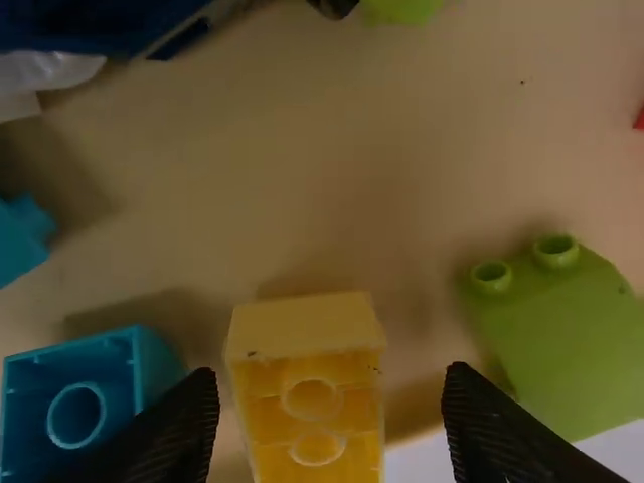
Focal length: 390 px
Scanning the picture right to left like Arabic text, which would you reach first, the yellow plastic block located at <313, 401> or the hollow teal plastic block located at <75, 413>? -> the yellow plastic block
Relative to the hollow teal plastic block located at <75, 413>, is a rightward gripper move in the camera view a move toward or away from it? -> away from
